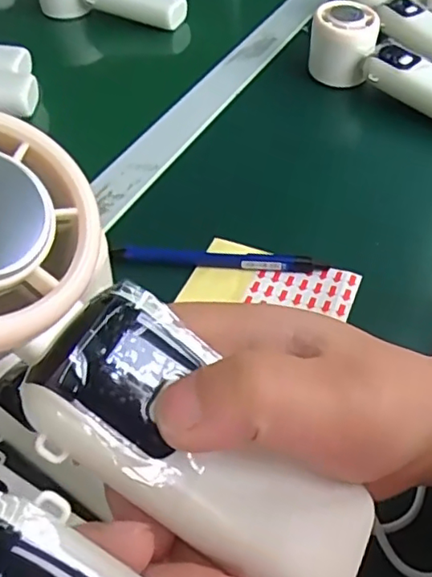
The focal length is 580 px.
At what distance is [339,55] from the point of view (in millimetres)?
466

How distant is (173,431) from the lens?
146 millimetres

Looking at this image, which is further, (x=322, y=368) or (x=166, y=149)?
(x=166, y=149)

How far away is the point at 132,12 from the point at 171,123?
0.202m

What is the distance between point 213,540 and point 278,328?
0.060m

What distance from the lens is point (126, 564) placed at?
14.5 cm

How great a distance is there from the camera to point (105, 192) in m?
0.421

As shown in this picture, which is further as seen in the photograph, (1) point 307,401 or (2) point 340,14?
(2) point 340,14

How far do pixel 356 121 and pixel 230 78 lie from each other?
127 millimetres

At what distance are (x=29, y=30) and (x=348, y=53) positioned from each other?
373 millimetres

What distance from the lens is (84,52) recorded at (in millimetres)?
650

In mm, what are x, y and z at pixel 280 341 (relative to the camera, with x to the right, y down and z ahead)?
(19, 16, 171)

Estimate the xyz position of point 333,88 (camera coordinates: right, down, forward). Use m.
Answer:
(0.105, -0.178, 0.496)

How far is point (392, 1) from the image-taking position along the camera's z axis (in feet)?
1.689

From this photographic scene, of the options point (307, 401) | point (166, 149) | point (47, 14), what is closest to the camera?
point (307, 401)

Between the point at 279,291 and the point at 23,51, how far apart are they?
351 millimetres

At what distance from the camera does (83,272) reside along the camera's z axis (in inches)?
5.52

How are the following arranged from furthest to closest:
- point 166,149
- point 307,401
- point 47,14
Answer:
point 47,14 → point 166,149 → point 307,401

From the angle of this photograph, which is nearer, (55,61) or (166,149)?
(166,149)

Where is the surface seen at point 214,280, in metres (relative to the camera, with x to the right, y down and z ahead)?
(0.000, -0.005, 0.364)

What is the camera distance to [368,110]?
0.502 m

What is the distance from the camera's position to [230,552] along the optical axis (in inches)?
6.38
